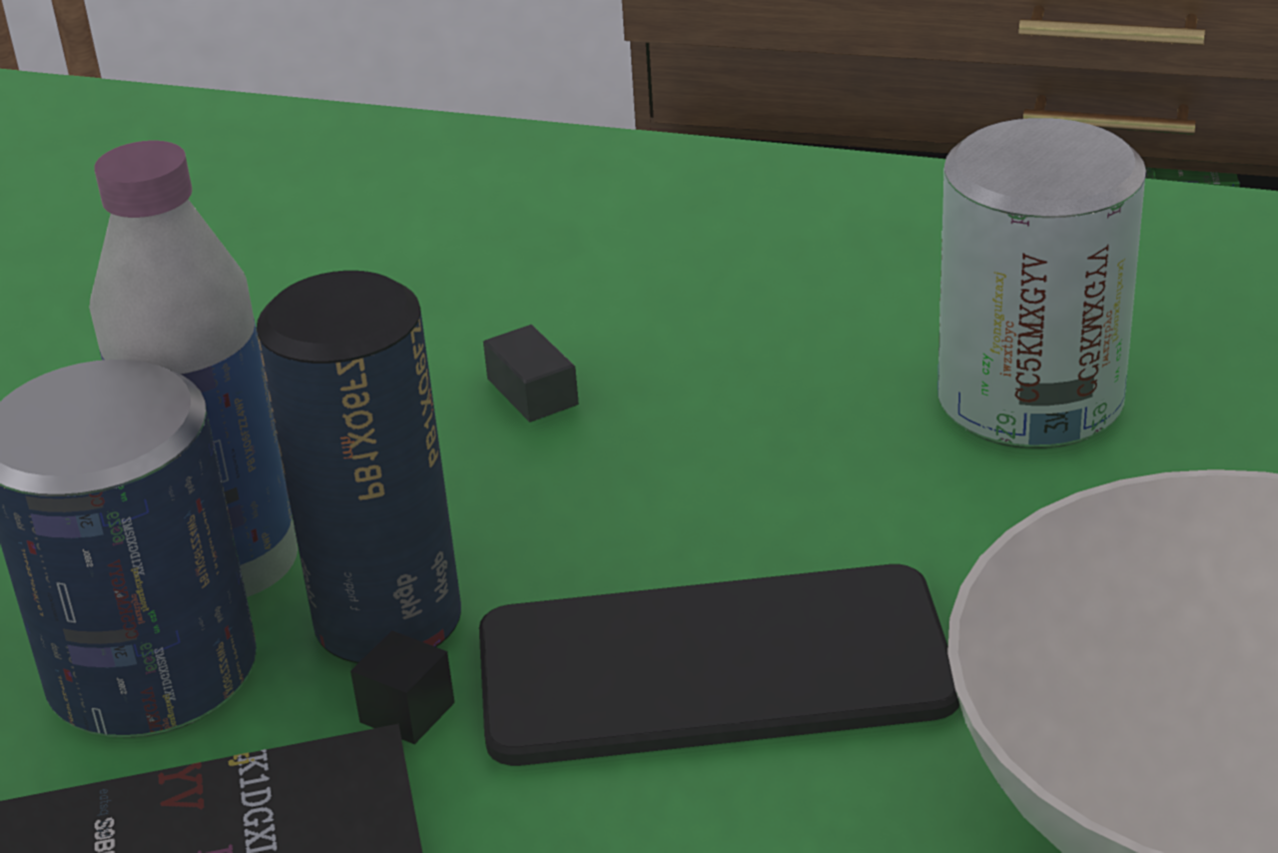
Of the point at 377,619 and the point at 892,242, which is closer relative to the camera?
the point at 377,619

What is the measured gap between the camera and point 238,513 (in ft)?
2.43

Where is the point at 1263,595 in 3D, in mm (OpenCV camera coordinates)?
(207, 56, 687)

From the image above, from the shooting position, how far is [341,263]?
0.96 m

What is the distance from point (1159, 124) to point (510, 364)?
2.806 ft

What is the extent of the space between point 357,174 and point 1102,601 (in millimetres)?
490

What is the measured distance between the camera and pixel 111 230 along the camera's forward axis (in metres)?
0.69

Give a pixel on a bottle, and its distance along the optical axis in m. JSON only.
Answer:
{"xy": [193, 335], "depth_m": 0.697}

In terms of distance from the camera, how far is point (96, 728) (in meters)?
0.70

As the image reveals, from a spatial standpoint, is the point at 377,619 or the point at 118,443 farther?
the point at 377,619

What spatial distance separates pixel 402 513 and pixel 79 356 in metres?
0.28

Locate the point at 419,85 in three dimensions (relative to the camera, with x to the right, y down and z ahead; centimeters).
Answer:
(-26.9, -41.9, 254.1)

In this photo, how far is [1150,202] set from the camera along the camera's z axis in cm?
96.3

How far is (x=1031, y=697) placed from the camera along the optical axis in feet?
2.17

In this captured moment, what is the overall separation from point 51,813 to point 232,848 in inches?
2.51

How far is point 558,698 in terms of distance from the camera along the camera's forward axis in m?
0.69

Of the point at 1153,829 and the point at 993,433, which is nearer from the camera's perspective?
the point at 1153,829

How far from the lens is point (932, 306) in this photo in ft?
2.95

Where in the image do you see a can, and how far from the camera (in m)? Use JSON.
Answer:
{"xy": [361, 459], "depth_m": 0.670}
